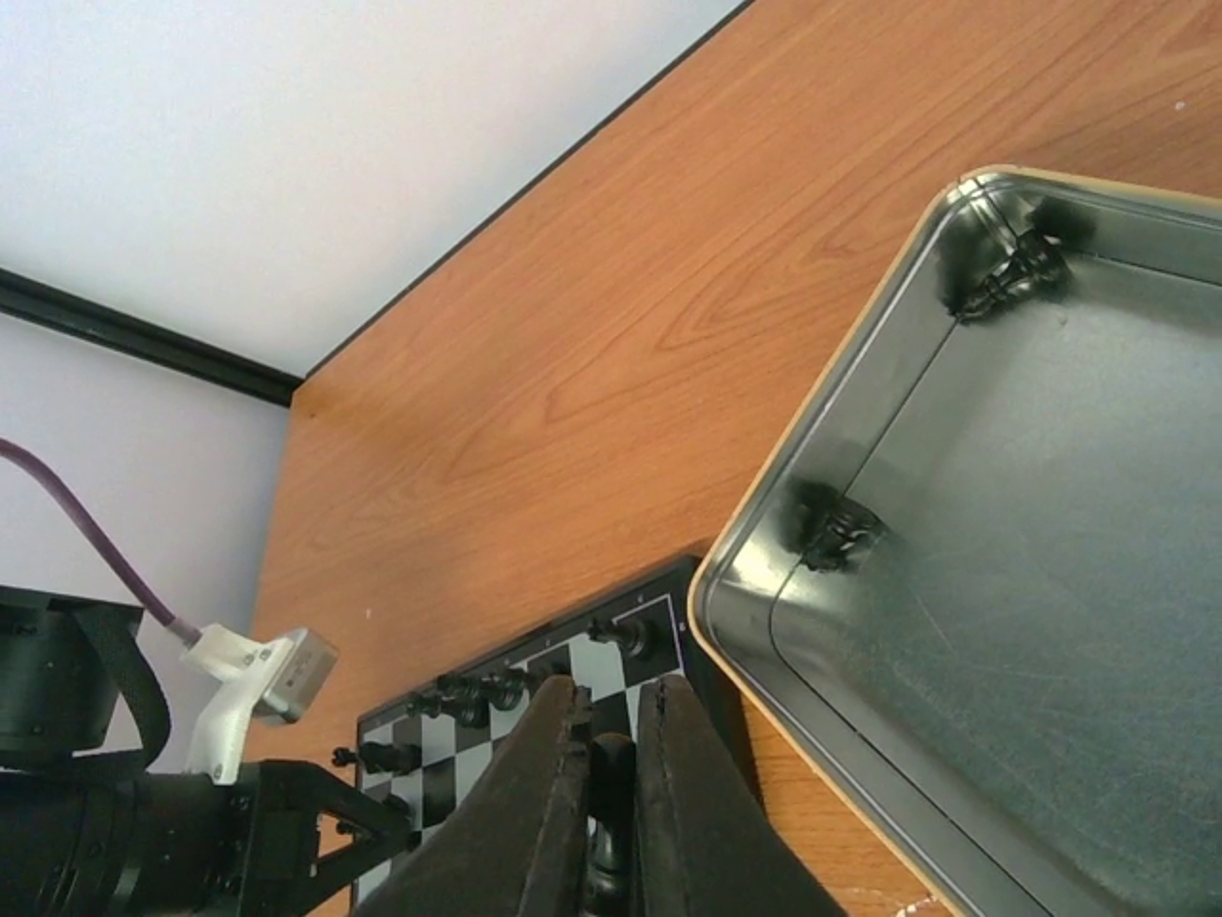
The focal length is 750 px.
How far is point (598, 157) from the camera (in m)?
0.508
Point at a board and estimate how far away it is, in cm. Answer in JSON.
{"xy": [455, 753], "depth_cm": 39.5}
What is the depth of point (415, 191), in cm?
61.2
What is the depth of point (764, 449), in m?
0.333
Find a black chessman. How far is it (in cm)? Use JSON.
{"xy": [631, 635], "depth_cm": 32.0}
